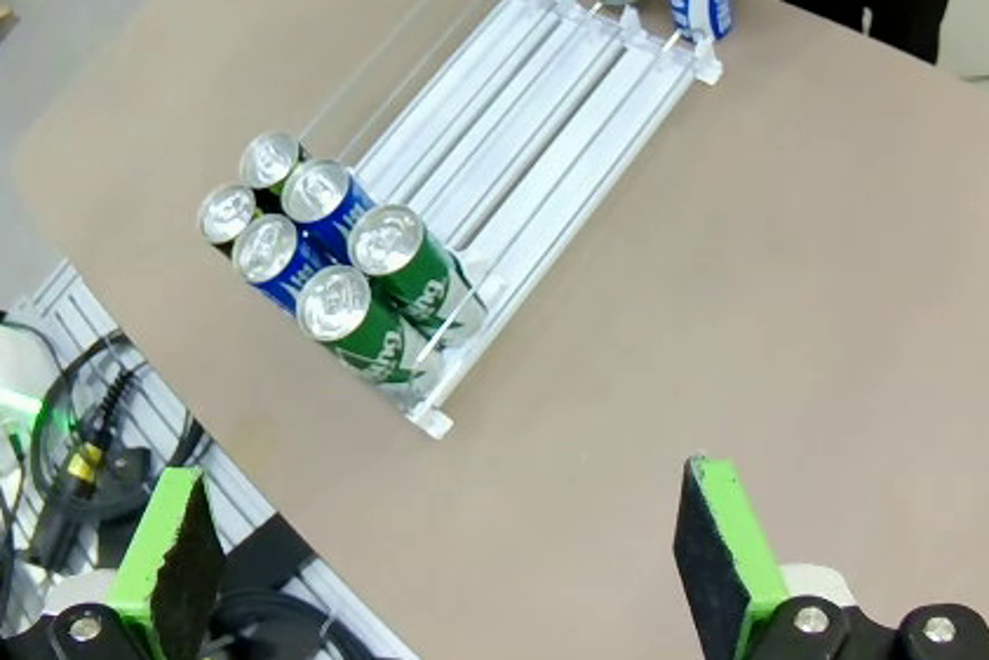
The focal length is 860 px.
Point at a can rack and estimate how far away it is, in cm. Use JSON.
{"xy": [508, 128], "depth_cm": 72.9}
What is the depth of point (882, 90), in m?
0.63
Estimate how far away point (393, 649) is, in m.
0.69
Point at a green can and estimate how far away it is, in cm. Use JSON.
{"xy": [341, 315], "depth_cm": 52.6}
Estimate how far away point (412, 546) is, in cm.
58.3
